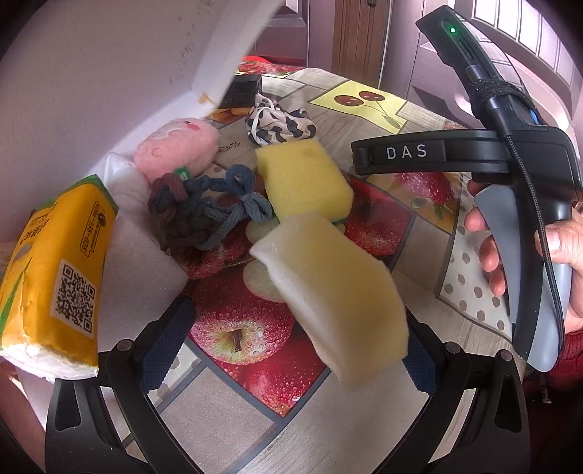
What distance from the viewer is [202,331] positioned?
0.103 meters

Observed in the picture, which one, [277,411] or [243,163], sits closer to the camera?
[277,411]

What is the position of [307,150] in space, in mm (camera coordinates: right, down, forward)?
(12, -56, 135)

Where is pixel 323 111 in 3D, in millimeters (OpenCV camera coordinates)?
(41, -150, 232)

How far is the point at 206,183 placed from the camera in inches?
4.76

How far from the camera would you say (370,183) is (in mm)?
160

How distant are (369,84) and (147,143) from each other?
45.3 cm

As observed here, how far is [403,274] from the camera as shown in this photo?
0.120m

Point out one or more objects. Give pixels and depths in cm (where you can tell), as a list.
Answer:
- knotted rope toy (204,208)
- pale yellow sponge (335,292)
- yellow tissue pack (55,274)
- tilted white tray (109,73)
- white foam block (142,270)
- yellow-and-green scouring sponge (302,179): 12.1 cm

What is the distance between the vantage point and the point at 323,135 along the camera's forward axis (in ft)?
0.647

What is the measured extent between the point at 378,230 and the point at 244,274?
0.088m

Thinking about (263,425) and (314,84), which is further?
(314,84)

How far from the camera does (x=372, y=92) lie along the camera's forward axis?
26.7cm

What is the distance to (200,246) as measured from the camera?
0.396 ft

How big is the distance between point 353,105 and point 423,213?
0.179 meters

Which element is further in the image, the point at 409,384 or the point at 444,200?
the point at 444,200

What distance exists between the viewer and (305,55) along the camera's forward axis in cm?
50.7

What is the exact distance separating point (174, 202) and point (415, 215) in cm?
16.0
